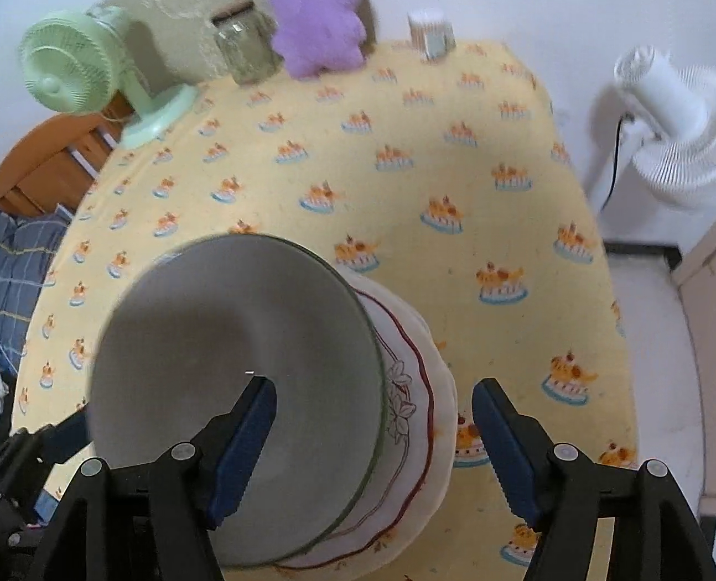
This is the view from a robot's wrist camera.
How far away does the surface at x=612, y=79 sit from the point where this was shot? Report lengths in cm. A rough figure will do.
43 cm
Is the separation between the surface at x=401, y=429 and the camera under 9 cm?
No
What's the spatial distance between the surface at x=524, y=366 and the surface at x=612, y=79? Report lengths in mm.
639 mm
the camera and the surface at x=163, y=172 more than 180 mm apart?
Yes
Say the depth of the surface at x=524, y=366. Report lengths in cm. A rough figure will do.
21 cm
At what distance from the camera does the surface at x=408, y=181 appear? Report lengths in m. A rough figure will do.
0.30 m
